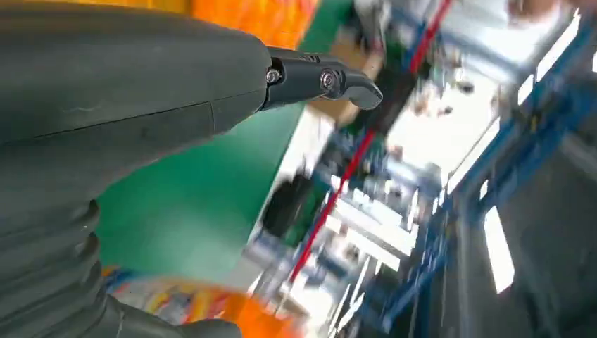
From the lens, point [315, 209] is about 10.6ft away.
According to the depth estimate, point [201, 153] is 1.9ft from the camera.
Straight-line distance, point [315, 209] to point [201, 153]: 9.0ft.
